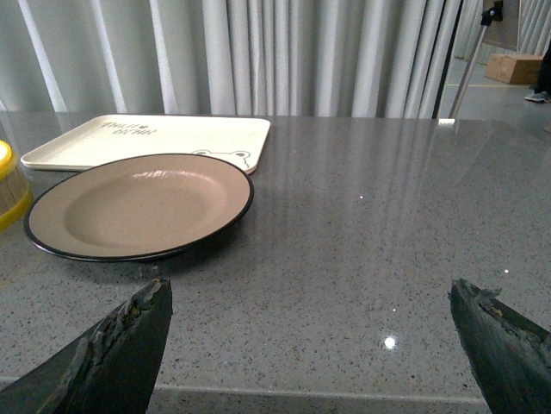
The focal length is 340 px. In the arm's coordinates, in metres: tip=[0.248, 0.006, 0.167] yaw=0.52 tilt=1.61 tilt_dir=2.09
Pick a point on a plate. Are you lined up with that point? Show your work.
Plate: at (138, 207)
Where the gripper would land if lowered straight down: below the picture
Offset right in the picture ≈ -0.170 m
Offset up in the picture ≈ 0.271 m
Picture right, in the arm's axes = (cos(yaw), sin(yaw)) = (cos(0.52), sin(0.52)) = (0.868, 0.497)
Picture up, in the arm's axes = (-sin(yaw), cos(yaw)) = (-0.497, 0.868)
Move = offset right × picture right + offset up × picture up = -0.170 × (0.868, 0.497) + 0.271 × (-0.497, 0.868) = (-0.282, 0.151) m
New position = tip + move = (0.248, 0.006) + (-0.282, 0.151) = (-0.034, 0.157) m
Distance to move = √((-0.282)² + 0.151²) = 0.320 m
Lined up (within 0.02 m)? 0.320 ≥ 0.02, so no
